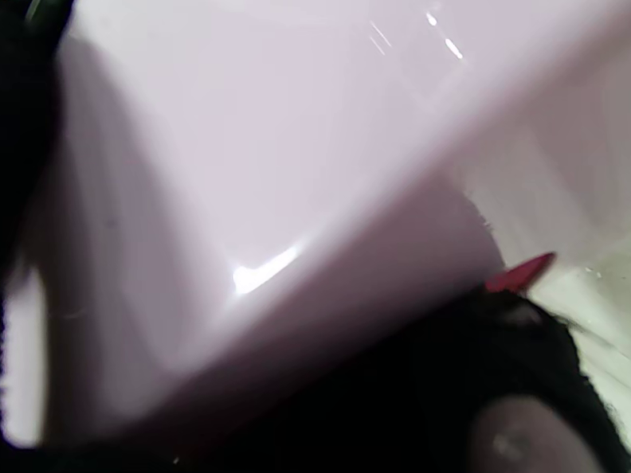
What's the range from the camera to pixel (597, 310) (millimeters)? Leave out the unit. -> 232
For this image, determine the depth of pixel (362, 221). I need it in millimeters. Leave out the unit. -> 53
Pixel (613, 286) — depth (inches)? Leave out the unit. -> 8.4
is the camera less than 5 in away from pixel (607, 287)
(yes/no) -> No
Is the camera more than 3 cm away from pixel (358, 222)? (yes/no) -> Yes
